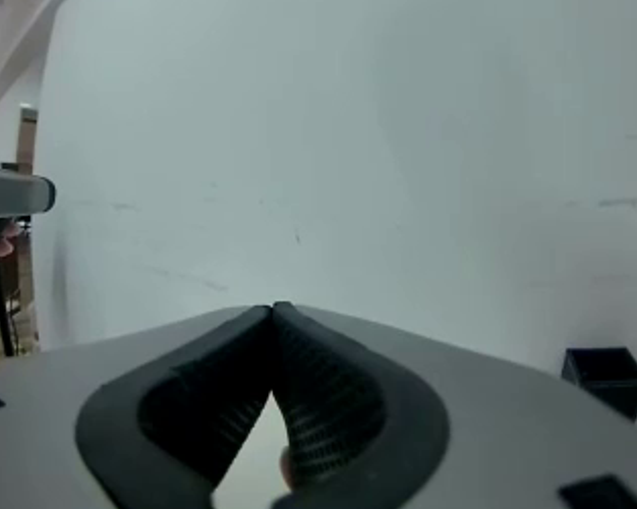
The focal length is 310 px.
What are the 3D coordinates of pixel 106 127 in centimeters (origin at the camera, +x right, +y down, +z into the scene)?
(-67.9, -36.8, 78.2)

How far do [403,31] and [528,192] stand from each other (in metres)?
0.291

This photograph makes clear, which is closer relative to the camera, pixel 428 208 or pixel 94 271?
pixel 428 208

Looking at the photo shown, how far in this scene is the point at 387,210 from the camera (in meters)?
0.454

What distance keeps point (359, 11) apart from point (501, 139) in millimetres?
303

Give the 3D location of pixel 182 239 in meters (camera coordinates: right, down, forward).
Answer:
(-0.305, -0.023, 0.665)

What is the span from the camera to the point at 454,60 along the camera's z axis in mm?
364

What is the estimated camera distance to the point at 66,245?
40.17 inches

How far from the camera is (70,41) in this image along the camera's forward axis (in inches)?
35.97

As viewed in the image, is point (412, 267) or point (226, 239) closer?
point (412, 267)

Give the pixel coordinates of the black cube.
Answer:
[605,377]

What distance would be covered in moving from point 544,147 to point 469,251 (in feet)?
0.546

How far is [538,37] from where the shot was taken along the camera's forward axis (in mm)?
309

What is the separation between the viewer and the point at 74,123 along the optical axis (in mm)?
909

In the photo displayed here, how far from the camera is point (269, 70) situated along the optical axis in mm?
493

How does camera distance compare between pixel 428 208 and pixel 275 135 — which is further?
pixel 275 135

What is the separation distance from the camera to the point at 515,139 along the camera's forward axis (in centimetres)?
35.9

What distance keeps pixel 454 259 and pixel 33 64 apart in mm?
3351
